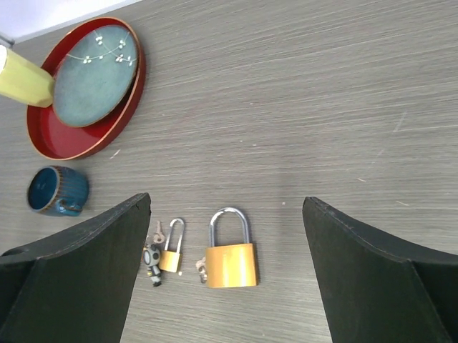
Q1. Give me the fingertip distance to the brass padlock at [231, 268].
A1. 21.7 cm

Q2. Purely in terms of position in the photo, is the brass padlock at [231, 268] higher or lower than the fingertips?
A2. lower

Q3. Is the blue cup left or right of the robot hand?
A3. left

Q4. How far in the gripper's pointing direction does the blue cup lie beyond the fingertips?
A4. 17.0 cm

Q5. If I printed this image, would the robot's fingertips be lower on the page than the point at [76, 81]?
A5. yes

